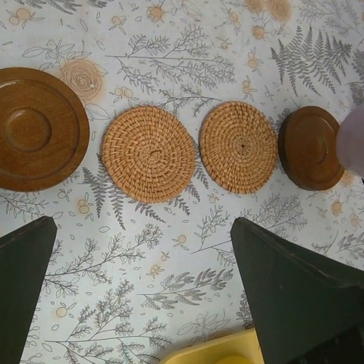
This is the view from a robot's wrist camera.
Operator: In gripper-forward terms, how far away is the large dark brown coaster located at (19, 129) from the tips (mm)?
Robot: 120 millimeters
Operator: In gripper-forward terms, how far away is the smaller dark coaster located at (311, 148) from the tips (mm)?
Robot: 196 millimeters
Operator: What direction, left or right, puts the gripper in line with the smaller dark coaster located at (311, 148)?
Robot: Right
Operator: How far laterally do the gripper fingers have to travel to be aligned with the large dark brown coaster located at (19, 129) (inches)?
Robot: 4.3 inches left
